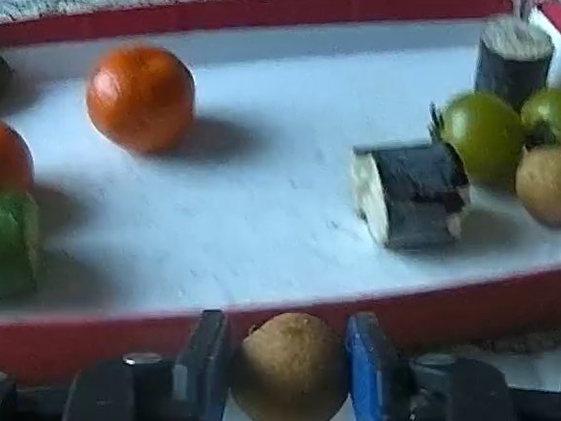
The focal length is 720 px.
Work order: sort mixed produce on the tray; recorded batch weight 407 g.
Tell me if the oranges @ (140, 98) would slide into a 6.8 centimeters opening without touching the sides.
Yes.
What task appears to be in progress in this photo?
Picking and placing produce-like items
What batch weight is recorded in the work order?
407 g
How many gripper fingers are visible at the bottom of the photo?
Two gripper fingers are visible.
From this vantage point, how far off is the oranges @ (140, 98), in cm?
About 26.8 centimeters.
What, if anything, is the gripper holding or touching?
The gripper is holding a round, brown object.
